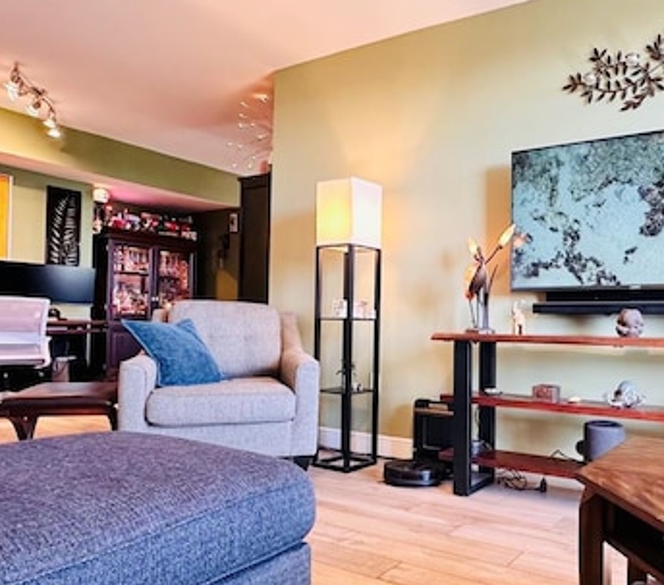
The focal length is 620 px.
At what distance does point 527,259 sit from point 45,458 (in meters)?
2.38

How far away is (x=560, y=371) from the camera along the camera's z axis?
2.93 metres

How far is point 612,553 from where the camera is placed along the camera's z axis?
1949 mm

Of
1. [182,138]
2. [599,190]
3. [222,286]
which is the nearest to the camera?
[599,190]

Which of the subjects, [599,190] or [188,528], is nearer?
[188,528]

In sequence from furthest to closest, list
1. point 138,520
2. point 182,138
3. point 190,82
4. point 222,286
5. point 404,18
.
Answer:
1. point 222,286
2. point 182,138
3. point 190,82
4. point 404,18
5. point 138,520

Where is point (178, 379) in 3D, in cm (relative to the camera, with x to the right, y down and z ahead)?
(-73, 42, 292)

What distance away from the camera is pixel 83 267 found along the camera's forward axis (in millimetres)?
6048

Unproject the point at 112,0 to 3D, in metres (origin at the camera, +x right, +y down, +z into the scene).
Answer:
(-1.13, -1.50, 3.23)

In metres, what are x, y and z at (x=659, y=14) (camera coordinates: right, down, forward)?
(1.47, -1.24, 2.82)

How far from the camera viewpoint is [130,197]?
23.1 ft

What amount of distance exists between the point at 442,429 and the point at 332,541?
1.09 metres

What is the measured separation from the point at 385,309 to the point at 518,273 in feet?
2.73

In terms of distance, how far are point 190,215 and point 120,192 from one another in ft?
4.91

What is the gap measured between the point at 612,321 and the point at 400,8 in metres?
1.90

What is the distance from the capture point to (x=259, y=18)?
3.38 meters

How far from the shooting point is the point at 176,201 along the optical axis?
721 centimetres

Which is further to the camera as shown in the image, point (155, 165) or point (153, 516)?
point (155, 165)

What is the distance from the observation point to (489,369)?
120 inches

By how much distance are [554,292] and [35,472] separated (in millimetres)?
2460

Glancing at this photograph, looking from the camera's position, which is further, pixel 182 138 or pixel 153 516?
pixel 182 138

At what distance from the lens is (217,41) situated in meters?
3.66

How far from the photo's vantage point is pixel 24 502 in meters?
0.91
